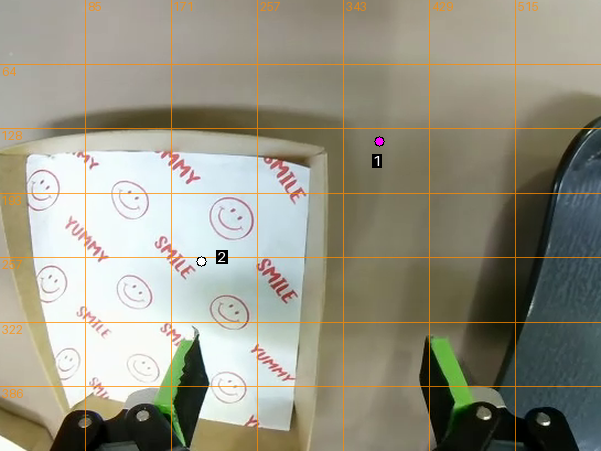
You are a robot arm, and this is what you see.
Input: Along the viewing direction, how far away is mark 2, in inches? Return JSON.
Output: {"answer_in": 6.5}
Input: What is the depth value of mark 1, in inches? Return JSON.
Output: {"answer_in": 5.6}
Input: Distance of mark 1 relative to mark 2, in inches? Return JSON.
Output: {"answer_in": 3.4}
